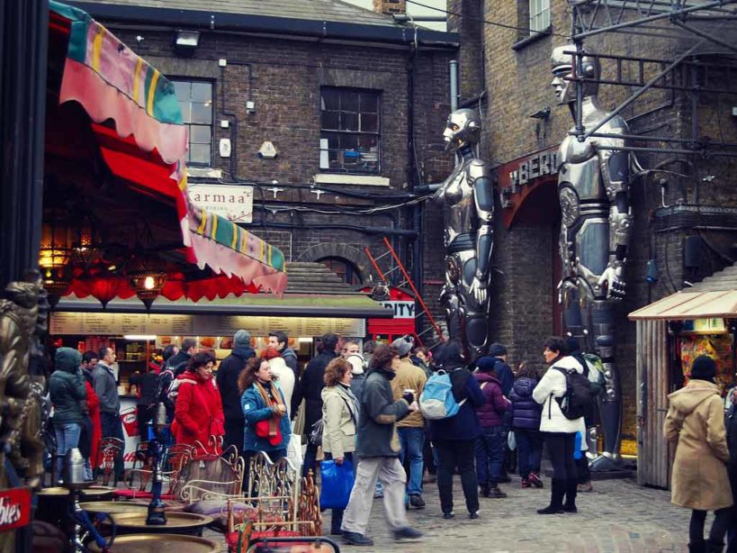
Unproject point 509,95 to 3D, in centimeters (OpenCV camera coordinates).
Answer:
(248, -318, 2081)

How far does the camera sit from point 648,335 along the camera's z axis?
15299 mm

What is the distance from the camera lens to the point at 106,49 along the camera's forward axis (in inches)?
179

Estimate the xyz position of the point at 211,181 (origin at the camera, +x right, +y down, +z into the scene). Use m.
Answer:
(-2.89, -1.75, 22.06)

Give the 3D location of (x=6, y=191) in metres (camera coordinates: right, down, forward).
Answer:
(-1.28, -0.30, 4.25)

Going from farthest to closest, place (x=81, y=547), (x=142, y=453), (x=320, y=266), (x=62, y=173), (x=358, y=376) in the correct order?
(x=320, y=266) → (x=358, y=376) → (x=142, y=453) → (x=62, y=173) → (x=81, y=547)

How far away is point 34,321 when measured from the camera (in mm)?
4235

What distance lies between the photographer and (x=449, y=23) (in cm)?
2367

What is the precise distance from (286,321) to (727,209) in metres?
8.07

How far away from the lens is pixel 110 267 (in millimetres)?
9454

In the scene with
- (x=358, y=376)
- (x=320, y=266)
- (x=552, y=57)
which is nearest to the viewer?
(x=358, y=376)

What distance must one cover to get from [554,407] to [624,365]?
494cm

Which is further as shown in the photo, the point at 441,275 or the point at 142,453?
the point at 441,275

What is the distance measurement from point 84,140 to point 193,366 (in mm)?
5407

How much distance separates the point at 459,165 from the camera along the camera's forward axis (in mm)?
20822

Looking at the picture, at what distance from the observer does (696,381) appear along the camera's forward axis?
31.2 ft

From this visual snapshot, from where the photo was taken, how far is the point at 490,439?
1514 centimetres

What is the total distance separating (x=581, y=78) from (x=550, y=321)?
6415mm

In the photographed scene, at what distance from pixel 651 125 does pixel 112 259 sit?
31.2 feet

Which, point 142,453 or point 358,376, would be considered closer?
point 142,453

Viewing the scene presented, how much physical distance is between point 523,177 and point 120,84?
602 inches

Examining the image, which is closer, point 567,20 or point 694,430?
point 694,430

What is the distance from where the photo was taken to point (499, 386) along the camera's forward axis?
14.5 m
